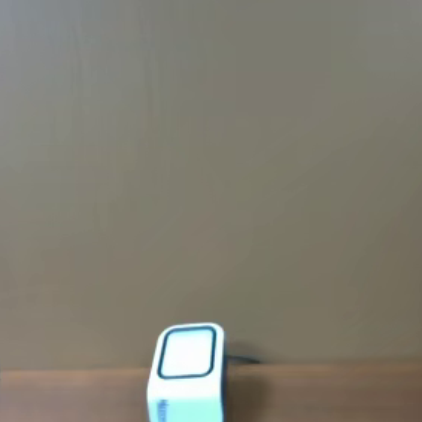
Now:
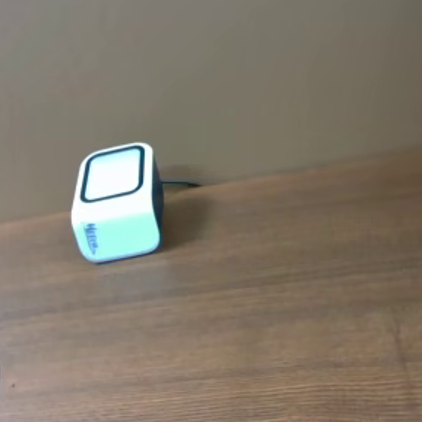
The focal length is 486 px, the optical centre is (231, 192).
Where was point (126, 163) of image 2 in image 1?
[199, 343]
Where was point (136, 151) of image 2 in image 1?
[209, 332]
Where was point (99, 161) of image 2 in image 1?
[175, 336]
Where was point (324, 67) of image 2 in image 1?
[383, 275]
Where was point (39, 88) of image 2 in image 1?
[133, 260]
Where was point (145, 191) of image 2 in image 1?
[215, 376]
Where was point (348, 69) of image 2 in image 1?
[405, 279]
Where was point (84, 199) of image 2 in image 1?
[160, 374]
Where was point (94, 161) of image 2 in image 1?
[171, 336]
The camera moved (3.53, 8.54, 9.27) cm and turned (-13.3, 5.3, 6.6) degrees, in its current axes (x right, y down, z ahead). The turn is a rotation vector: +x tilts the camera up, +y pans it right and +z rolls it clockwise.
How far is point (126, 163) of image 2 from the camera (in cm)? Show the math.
Same point in image 1: (199, 343)
Lens distortion: small
Without the rotation = (199, 343) rotated by (13.3, -5.3, -6.6) degrees = (166, 232)
Disparity in y = 232 - 163 = 69 px
Pixels from centre = 232 - 192 = 40 px
Depth = (focal length · move down - pixels from centre · move ahead) / disparity = (486 · 8.54 - 40 · 9.27) / 69 = (4150.44 - 370.8) / 69 = 3779.64 / 69 = 54.8 cm
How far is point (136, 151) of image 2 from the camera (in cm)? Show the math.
Same point in image 1: (209, 332)
Lens distortion: small
Without the rotation = (209, 332) rotated by (13.3, -5.3, -6.6) degrees = (175, 220)
Disparity in y = 220 - 151 = 69 px
Pixels from centre = 220 - 192 = 28 px
Depth = (focal length · move down - pixels from centre · move ahead) / disparity = (486 · 8.54 - 28 · 9.27) / 69 = (4150.44 - 259.56) / 69 = 3890.88 / 69 = 56.4 cm
